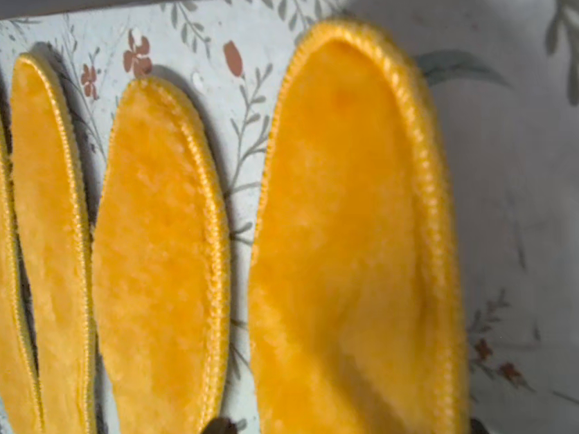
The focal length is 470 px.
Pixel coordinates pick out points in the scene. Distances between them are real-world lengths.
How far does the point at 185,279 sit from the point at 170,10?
79 mm

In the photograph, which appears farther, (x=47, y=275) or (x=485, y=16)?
(x=47, y=275)

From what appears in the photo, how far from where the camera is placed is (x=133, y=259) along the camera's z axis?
17.9cm

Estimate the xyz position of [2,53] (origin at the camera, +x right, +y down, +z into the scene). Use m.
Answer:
(-0.137, -0.075, 0.238)

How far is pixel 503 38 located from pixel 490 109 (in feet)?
0.041

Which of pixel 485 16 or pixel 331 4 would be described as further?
pixel 331 4

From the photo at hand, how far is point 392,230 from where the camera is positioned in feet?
0.300

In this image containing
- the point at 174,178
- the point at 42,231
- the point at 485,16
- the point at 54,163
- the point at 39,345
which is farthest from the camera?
the point at 39,345

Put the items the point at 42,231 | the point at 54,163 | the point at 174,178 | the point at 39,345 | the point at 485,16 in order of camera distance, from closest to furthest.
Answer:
the point at 485,16 < the point at 174,178 < the point at 54,163 < the point at 42,231 < the point at 39,345

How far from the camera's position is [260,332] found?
0.136 meters

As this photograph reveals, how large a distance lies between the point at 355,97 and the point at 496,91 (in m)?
0.028

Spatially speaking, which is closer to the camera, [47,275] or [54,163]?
[54,163]

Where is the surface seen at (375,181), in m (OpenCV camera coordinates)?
(0.018, -0.007, 0.093)

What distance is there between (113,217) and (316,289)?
0.101 m

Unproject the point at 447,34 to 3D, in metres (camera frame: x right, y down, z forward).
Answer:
(0.032, -0.034, 0.088)

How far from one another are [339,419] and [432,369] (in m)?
0.037

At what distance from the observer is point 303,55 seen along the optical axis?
10.3cm

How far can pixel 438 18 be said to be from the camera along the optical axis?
0.088 m

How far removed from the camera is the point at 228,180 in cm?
14.5

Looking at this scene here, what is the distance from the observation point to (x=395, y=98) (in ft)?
0.272

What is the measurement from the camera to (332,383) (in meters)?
0.114

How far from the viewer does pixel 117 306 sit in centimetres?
19.6

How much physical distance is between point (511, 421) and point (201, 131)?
0.109m
